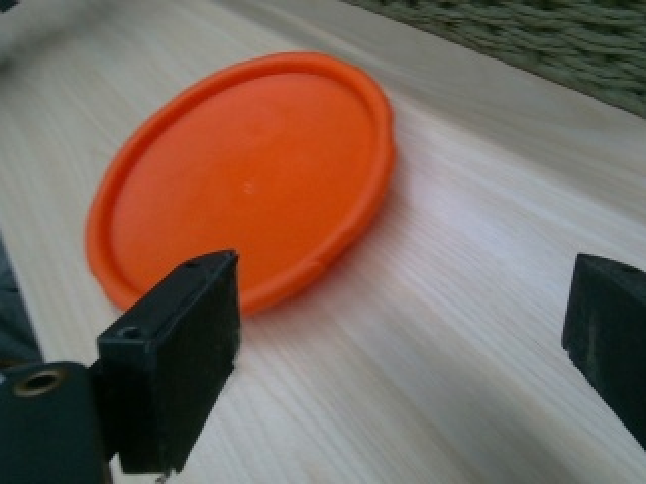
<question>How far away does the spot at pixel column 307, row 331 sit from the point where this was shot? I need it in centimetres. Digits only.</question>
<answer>16.9</answer>
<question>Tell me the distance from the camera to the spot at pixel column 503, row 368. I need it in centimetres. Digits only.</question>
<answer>13.6</answer>
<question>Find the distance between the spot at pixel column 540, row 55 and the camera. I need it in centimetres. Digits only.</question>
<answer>18.2</answer>
